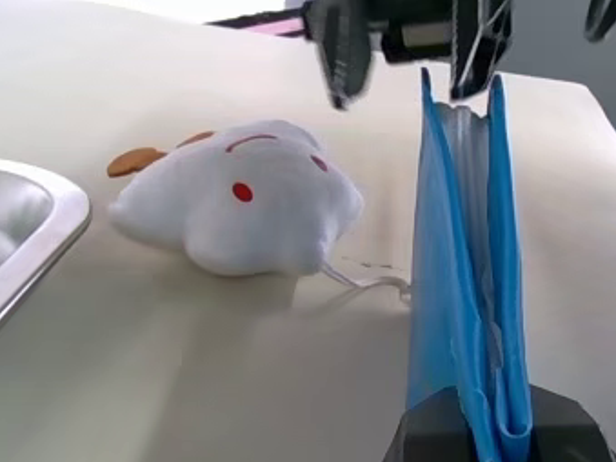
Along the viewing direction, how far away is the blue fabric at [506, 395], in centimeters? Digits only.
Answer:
8.1
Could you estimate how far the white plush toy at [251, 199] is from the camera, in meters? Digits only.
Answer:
0.233
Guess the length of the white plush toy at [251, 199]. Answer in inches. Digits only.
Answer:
3.3
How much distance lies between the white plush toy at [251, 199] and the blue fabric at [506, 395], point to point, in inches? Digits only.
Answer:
6.8
